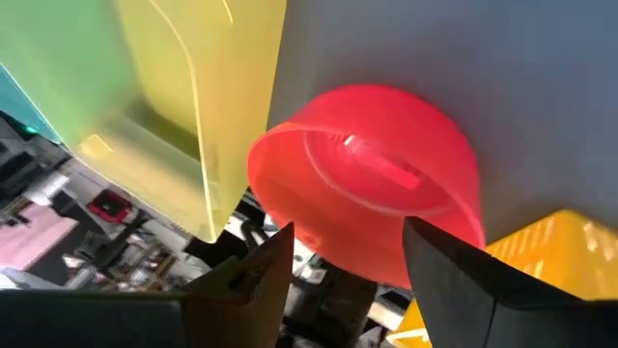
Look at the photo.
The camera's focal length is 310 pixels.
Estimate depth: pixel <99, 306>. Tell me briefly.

The range from the camera to pixel <99, 306> is 3.4 cm.

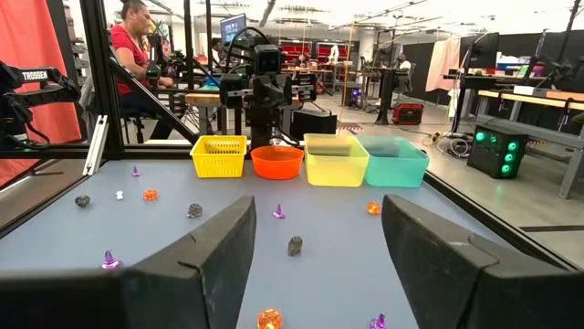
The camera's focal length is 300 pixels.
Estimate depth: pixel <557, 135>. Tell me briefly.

The range from the camera to pixel <557, 135> is 261.2 cm.

